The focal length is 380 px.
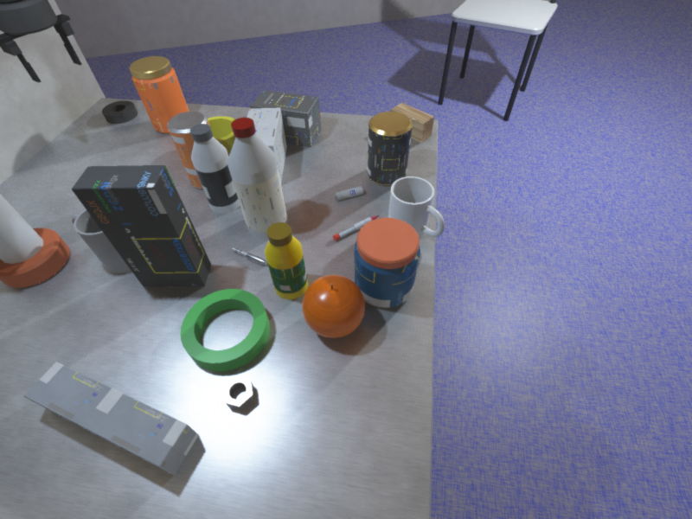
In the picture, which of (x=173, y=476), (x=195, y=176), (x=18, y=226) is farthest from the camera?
(x=195, y=176)

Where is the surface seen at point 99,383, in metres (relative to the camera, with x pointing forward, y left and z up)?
(0.426, 0.278, -0.140)

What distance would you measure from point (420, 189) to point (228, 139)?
386mm

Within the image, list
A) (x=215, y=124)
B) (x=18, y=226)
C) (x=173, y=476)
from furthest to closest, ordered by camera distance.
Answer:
(x=215, y=124), (x=18, y=226), (x=173, y=476)

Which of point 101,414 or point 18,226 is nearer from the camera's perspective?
point 101,414

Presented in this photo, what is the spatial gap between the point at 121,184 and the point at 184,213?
8.6cm

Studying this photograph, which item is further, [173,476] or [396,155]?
[396,155]

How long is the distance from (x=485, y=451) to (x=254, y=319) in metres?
0.847

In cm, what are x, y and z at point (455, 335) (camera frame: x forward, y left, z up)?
(124.7, -36.1, -25.0)

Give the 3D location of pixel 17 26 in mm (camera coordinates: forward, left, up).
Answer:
(564, 490, 348)

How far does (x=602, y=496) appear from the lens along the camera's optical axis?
37.36 inches

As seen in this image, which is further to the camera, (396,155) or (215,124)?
(215,124)

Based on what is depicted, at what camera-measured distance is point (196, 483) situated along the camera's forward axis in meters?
0.396

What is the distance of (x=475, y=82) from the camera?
2375 millimetres

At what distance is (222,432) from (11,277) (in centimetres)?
39.8

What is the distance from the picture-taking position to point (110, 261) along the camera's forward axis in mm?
558

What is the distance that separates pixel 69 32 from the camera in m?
0.633

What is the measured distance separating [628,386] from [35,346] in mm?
1425

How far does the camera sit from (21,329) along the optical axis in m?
0.519

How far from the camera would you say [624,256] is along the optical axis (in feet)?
4.745

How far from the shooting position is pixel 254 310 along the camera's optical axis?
503 mm

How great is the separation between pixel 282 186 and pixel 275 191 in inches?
5.67

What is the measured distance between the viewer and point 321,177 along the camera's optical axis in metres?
0.720
